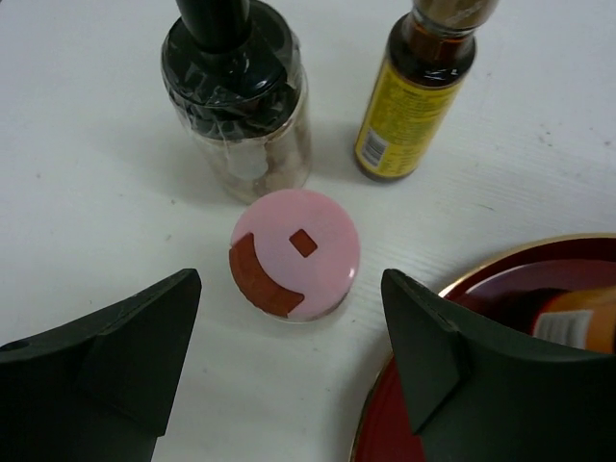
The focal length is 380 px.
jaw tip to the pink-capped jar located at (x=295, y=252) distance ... 22 mm
